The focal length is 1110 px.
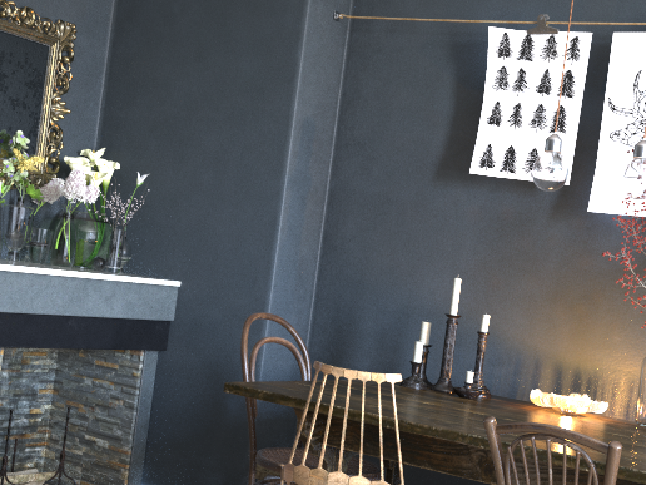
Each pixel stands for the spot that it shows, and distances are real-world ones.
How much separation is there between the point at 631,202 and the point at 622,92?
1.30 ft

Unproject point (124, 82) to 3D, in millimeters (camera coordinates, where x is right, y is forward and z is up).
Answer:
(-896, 5022, 723)

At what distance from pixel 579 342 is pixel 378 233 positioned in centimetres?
96

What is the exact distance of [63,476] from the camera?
4859 mm

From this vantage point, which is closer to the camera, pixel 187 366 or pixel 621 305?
pixel 621 305

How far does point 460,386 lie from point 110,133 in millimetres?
1976

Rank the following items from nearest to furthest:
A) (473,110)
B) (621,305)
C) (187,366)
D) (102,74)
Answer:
(621,305)
(473,110)
(187,366)
(102,74)

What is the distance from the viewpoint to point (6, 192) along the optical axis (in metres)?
4.69

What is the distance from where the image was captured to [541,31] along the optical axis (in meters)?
4.12

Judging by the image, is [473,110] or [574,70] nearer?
[574,70]

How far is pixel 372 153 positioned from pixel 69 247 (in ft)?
4.30

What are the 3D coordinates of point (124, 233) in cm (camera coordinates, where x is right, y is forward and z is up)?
(-84, 470, 4)

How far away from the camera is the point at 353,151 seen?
4659 mm

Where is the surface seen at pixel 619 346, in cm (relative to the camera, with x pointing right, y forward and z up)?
(105, 395, -37)

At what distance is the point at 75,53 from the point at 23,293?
1366 millimetres

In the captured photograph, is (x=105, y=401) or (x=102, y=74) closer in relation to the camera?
(x=105, y=401)

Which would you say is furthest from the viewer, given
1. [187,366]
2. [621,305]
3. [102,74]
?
[102,74]

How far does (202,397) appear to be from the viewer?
4.60 metres

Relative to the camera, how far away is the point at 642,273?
12.9ft

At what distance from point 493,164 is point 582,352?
2.52ft

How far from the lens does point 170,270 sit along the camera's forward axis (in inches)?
188

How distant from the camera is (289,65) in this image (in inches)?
177

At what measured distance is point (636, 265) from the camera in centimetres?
356
